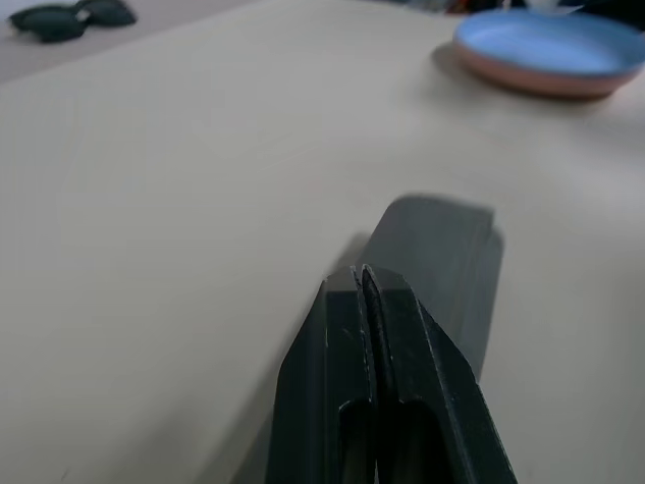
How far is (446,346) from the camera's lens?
0.220 ft

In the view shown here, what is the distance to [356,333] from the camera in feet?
0.22

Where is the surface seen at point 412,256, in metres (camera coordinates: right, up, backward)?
(0.034, -0.005, -0.155)

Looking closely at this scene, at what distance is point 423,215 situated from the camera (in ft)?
0.56

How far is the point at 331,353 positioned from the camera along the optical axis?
64 millimetres

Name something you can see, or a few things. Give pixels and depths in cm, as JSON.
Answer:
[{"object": "case", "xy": [444, 252], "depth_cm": 15.5}]

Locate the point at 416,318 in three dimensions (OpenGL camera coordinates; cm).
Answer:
(1.6, -1.3, -7.0)

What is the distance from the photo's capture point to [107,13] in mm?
493

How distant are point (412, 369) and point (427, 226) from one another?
0.11 meters

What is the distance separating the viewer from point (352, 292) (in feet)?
0.25

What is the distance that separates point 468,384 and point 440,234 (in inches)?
4.17

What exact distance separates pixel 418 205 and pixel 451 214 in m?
0.01

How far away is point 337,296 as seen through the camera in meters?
0.08

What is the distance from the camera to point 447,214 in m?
0.17

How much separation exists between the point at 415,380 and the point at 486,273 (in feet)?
0.36
